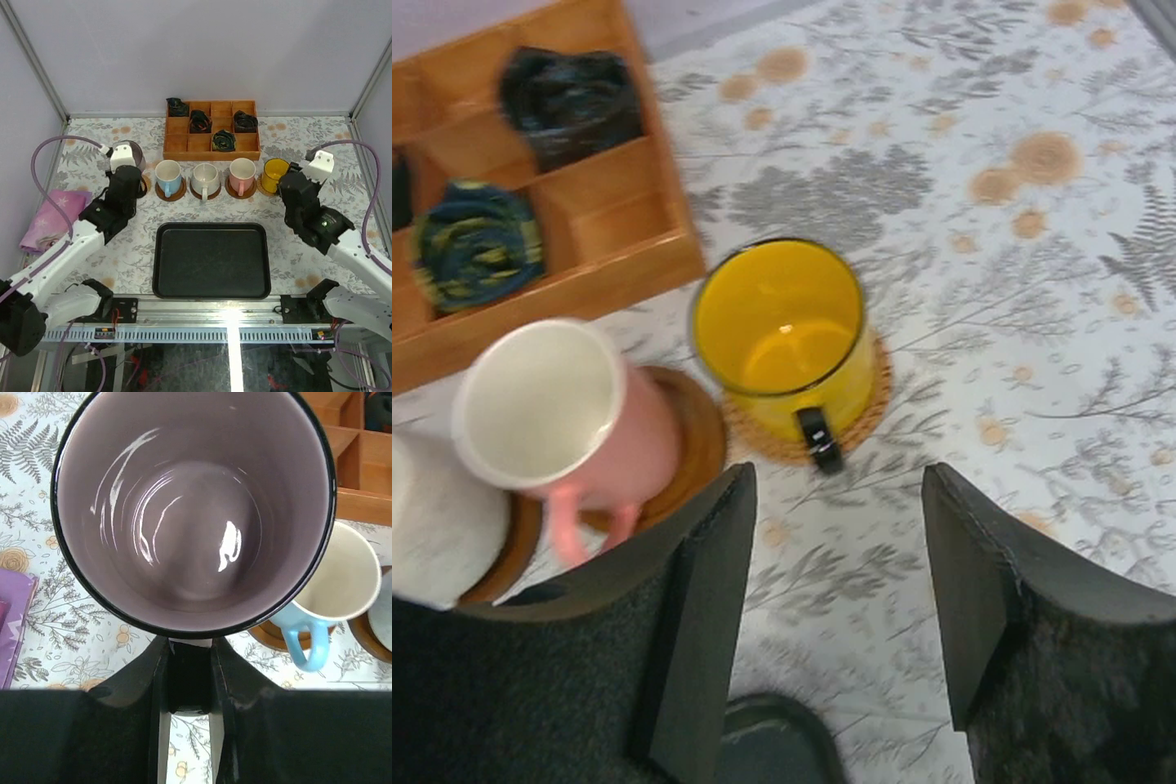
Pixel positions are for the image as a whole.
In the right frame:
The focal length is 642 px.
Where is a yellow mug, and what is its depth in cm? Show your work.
Position in the image: (783, 335)
Endpoints: (740, 249), (849, 447)
Apparent span = sqrt((849 - 740)**2 + (447 - 249)**2) = 226 px
Physical span ~ 12.9 cm
Distance from the camera = focal length * physical span / apparent span = 642 * 12.9 / 226 = 36.6 cm
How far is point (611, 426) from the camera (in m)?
0.28
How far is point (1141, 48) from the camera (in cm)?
45.9
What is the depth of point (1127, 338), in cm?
38.0
